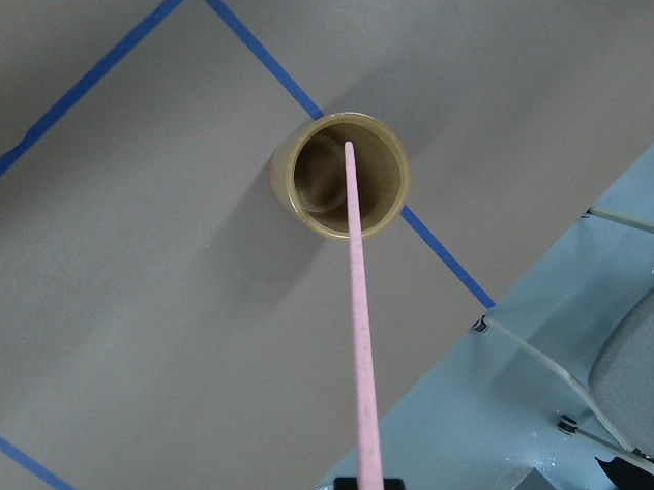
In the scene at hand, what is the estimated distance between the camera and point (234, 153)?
1.457ft

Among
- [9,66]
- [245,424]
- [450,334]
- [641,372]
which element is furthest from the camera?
[641,372]

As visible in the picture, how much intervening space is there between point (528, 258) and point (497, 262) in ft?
0.123

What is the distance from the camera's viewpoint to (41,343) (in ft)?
1.423

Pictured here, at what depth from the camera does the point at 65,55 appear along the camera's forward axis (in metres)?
0.406

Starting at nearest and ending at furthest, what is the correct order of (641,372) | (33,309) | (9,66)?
(9,66)
(33,309)
(641,372)

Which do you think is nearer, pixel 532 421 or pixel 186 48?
pixel 186 48

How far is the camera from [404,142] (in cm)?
47.4

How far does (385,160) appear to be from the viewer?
35.5cm

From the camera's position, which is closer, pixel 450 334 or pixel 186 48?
pixel 186 48

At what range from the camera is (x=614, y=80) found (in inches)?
20.00

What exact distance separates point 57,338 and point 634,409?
4.185 feet

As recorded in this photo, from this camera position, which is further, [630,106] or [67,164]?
[630,106]

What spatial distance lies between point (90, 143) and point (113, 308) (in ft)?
0.492

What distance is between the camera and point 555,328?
1.611 m

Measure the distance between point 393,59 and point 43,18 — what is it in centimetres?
30.7

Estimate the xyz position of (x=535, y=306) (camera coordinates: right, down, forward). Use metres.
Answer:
(0.688, 0.203, 1.576)

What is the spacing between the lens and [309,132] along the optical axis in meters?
0.329

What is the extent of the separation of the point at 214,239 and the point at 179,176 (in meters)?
0.066

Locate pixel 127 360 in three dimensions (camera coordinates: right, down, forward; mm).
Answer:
(-187, 109, 451)

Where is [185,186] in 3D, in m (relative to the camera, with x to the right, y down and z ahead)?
(-0.130, -0.054, 0.440)

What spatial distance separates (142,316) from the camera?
448 mm

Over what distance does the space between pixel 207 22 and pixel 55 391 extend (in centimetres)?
36.3
